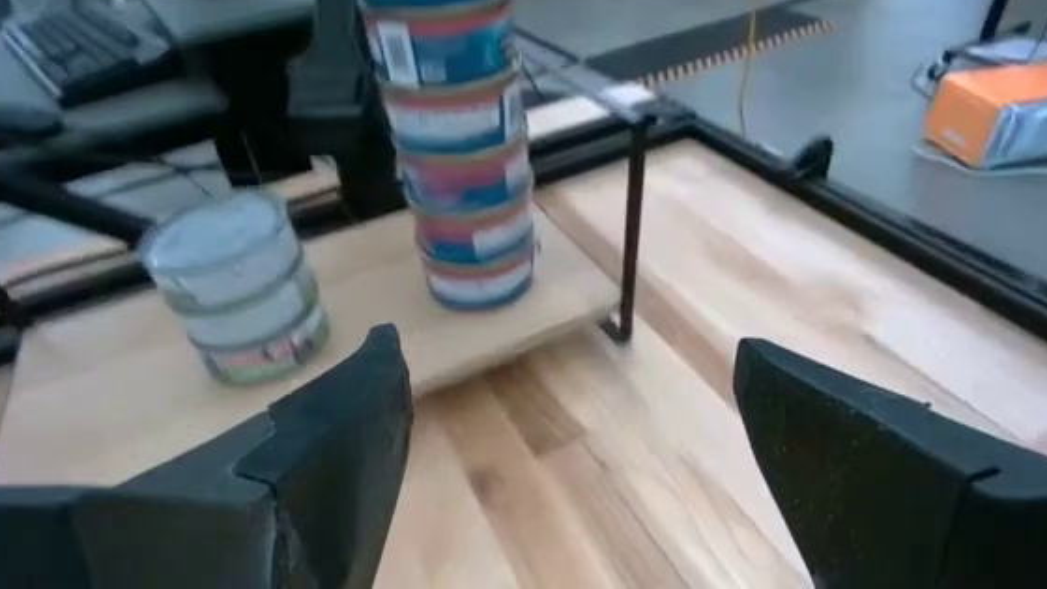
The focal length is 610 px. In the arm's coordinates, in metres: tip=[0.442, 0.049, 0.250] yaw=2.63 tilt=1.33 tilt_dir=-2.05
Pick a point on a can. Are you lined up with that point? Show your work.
Can: at (438, 47)
Where the gripper would land if lowered vertically: below the picture
Gap right in the picture ≈ -0.057 m
Gap up in the picture ≈ 0.240 m
Picture right, in the arm's axes = (cos(yaw), sin(yaw)) = (cos(2.63), sin(2.63)) = (-0.872, 0.490)
Picture up, in the arm's axes = (-sin(yaw), cos(yaw)) = (-0.490, -0.872)
Move = gap right × picture right + gap up × picture up = -0.057 × (-0.872, 0.490) + 0.240 × (-0.490, -0.872) = (-0.068, -0.237) m
Target = tip + move = (0.442, 0.049) + (-0.068, -0.237) = (0.374, -0.188) m
Distance to move = √((-0.068)² + (-0.237)²) = 0.247 m
Lined up (within 0.02 m)? 0.247 ≥ 0.02, so no
